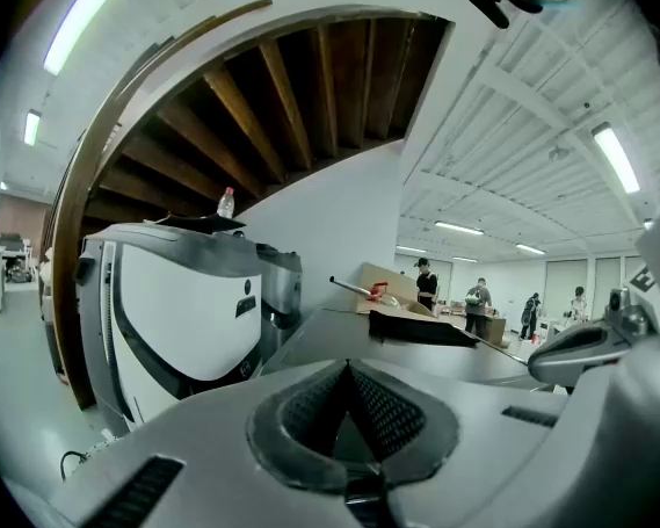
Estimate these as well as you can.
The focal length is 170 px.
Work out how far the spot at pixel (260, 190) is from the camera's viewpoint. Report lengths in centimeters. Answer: About 159.6 cm from the camera.
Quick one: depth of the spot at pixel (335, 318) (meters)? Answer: About 0.592 m.
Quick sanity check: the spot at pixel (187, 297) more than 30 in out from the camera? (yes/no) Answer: no
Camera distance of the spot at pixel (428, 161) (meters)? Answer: About 1.908 m from the camera.
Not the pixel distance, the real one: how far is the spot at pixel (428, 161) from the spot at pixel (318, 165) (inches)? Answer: Approximately 57.9 in.
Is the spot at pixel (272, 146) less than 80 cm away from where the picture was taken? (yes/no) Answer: no
